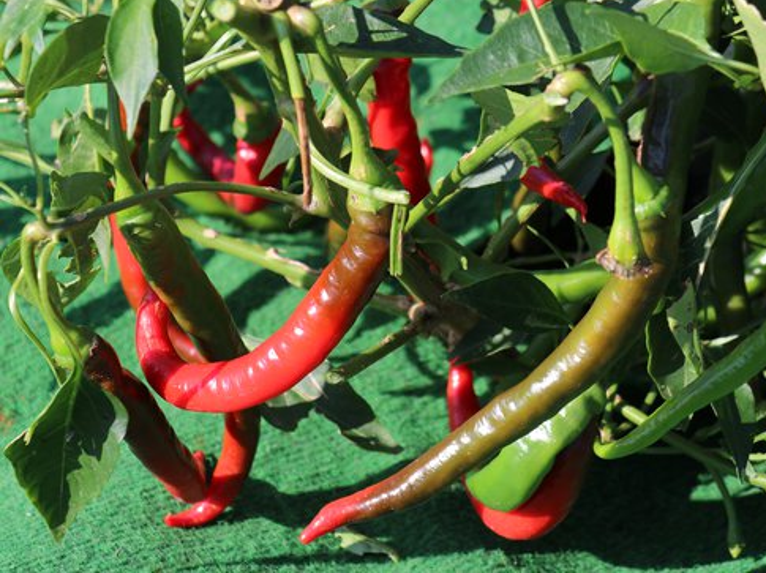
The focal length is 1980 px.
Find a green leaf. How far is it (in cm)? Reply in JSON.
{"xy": [529, 51], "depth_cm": 61.0}
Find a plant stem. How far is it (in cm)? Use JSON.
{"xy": [171, 190], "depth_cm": 63.7}
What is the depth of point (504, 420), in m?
0.66
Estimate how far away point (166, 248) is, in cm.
68.6
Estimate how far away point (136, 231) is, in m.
0.67
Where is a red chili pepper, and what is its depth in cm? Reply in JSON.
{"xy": [275, 349], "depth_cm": 67.9}
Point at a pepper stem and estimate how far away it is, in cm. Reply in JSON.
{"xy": [624, 177], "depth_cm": 58.5}
